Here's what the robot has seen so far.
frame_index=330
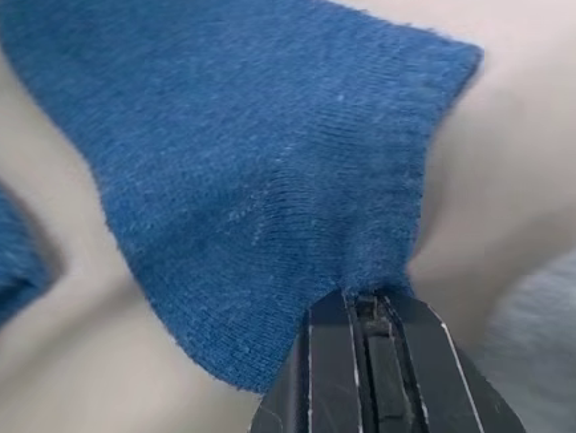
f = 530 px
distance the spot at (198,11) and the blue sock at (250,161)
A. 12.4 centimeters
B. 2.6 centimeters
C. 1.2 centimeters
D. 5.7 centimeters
D
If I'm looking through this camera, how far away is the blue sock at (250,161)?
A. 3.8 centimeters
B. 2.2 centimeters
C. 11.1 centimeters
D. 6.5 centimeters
C
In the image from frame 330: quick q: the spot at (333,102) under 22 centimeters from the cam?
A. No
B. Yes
B
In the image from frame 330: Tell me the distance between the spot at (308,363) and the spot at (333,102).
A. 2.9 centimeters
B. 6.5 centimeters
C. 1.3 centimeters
B
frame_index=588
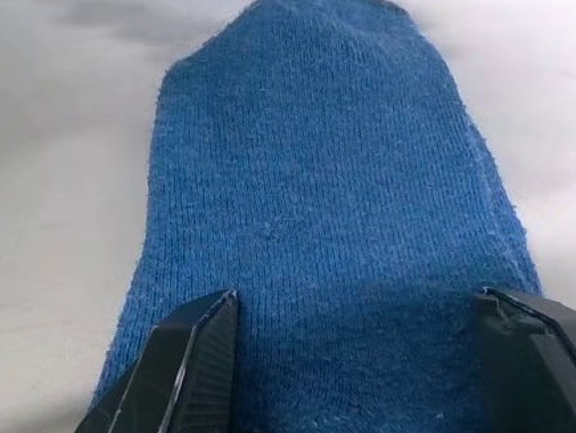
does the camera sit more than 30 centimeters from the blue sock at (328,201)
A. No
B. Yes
A
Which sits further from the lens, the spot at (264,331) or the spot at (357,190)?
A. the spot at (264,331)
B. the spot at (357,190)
B
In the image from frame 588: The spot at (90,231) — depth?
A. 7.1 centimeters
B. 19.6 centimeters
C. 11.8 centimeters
C
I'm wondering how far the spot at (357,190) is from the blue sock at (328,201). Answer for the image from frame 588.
0.7 centimeters
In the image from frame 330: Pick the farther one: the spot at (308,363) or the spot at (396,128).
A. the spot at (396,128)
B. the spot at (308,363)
A
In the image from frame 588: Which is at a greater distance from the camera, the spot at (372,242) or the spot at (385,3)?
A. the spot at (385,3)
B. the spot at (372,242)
A
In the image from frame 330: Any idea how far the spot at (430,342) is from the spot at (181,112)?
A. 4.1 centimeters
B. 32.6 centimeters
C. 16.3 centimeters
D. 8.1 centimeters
D
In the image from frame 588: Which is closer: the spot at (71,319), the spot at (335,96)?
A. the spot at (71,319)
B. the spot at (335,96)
A
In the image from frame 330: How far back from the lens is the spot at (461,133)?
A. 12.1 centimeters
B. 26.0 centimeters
A
